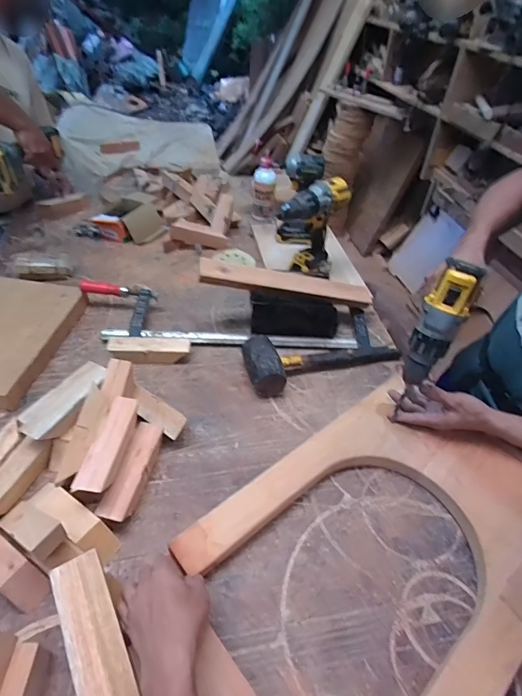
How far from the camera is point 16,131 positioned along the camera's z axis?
0.982 meters

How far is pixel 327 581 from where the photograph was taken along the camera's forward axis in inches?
21.70

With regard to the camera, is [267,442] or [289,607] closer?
[289,607]

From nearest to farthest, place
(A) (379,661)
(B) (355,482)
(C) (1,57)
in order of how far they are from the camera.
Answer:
(A) (379,661)
(B) (355,482)
(C) (1,57)

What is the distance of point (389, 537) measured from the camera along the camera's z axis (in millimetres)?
597

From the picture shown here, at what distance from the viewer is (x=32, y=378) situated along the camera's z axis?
75.7cm

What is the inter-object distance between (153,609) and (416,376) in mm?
501

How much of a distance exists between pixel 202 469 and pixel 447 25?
2287mm

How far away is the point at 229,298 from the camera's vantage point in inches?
40.65

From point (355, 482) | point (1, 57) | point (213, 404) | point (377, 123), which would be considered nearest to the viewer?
point (355, 482)

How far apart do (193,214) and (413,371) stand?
0.890m

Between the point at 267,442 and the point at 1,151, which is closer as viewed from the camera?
the point at 267,442

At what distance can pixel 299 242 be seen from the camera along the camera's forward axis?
1.135 metres

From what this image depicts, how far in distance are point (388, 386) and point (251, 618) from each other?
0.458m

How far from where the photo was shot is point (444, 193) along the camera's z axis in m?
1.923

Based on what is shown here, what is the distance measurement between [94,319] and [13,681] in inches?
25.66

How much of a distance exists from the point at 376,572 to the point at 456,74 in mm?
2203

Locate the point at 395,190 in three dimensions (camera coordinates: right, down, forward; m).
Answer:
(0.841, -0.983, 2.491)

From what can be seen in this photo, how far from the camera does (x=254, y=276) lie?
854 mm

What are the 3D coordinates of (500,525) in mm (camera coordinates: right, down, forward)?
(350, 260, 583)

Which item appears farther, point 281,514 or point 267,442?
point 267,442

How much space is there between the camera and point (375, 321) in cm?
97.4

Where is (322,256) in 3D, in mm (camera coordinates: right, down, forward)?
(161, -240, 1039)
